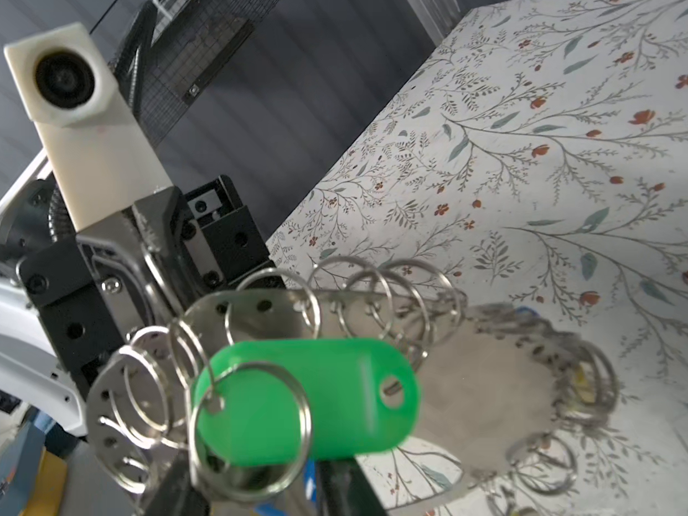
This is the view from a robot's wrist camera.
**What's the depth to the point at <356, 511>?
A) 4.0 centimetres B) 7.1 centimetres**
B

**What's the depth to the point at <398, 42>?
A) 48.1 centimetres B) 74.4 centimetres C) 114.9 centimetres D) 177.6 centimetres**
B

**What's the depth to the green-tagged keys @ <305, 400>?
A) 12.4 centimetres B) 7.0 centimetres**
B

